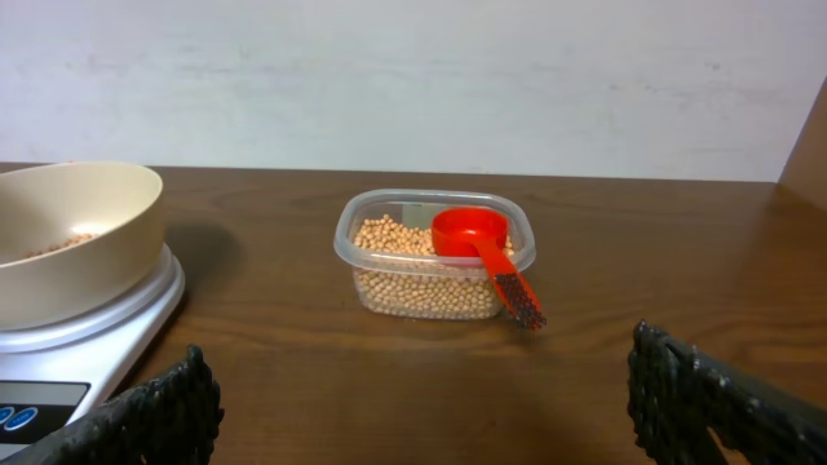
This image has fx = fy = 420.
How far forward along the approach axis does the white scale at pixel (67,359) sit relative to the gripper's fingertips? In cm, please.
Answer: 14.5
Which one is less far from the gripper tips: the scoop at pixel (469,227) or the container at pixel (415,284)?
Answer: container
To grab the white scale, do I steer left or right?
Answer: left
How far from the tips of my gripper is the bowl at pixel (82,215)? In cm, please.
Answer: 40.5
